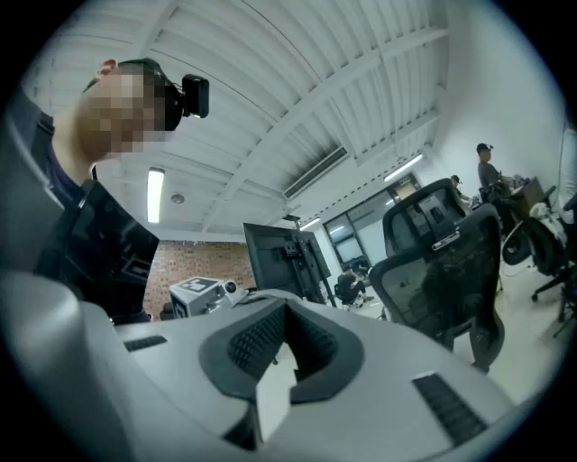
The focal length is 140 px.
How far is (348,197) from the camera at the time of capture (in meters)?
4.123

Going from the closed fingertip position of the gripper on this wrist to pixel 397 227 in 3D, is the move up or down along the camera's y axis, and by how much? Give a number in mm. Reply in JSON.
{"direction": "up", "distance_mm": 55}

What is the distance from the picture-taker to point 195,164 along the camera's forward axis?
1.610 metres

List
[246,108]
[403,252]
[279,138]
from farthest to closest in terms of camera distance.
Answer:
[279,138]
[246,108]
[403,252]

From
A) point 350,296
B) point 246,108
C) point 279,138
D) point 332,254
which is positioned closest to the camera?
point 246,108

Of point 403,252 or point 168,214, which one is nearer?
point 403,252

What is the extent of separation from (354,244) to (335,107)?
12.627 feet

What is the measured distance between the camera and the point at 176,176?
1.639 meters

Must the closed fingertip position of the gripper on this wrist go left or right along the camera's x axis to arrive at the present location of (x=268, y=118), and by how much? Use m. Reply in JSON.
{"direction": "left", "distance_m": 0.221}

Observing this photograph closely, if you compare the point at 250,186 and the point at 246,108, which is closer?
the point at 246,108

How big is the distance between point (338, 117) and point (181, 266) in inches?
149.58

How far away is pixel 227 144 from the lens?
5.152ft

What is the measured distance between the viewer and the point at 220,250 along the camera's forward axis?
121.24 inches

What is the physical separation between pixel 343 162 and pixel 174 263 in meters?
3.676

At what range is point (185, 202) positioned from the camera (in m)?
2.178

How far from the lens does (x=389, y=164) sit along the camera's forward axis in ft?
9.881

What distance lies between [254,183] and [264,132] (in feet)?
3.362

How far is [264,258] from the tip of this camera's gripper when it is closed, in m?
1.053

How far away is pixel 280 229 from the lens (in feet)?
4.812

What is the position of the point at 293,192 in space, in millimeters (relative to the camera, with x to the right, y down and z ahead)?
(127, -683, 2531)

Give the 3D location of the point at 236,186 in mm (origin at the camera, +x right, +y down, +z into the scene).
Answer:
(-816, -687, 2086)

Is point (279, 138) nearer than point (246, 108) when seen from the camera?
No

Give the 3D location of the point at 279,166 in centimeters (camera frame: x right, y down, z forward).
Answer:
(-13.5, -108.2, 224.3)

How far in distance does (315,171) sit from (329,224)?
287.5 cm

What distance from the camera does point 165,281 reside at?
6.270 ft

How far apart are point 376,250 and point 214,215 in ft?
14.849

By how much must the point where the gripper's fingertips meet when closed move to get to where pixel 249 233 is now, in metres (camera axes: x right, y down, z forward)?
(-0.320, -0.012, 1.053)
